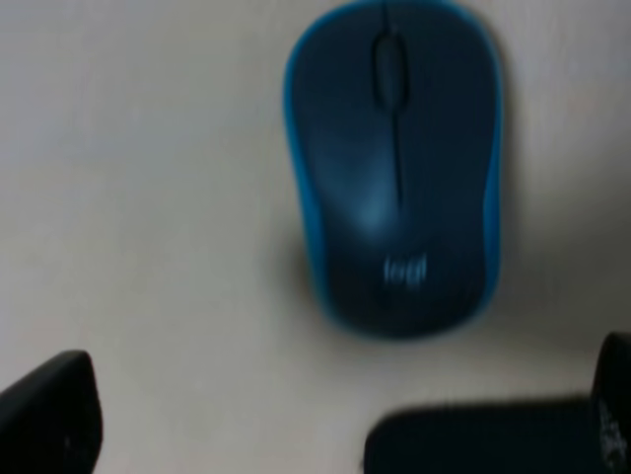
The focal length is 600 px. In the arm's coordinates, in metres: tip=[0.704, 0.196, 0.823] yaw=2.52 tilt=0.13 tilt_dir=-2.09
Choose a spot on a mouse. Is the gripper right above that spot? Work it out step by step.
Mouse: pixel (394, 168)
Spot straight below the gripper: (334, 308)
Gap right in the image ≈ 0.016 m
Gap up in the image ≈ 0.040 m
Image right, in the arm's axes = (cos(yaw), sin(yaw)) = (cos(2.52), sin(2.52)) = (-0.813, 0.582)
Image up, in the arm's axes = (-sin(yaw), cos(yaw)) = (-0.582, -0.813)
Move = gap right × image right + gap up × image up = 0.016 × (-0.813, 0.582) + 0.040 × (-0.582, -0.813) = (-0.036, -0.023) m
Target = tip + move = (0.704, 0.196) + (-0.036, -0.023) = (0.668, 0.173) m
Distance to move = √((-0.036)² + (-0.023)²) = 0.043 m
Lined up (within 0.02 m)? 0.043 ≥ 0.02, so no
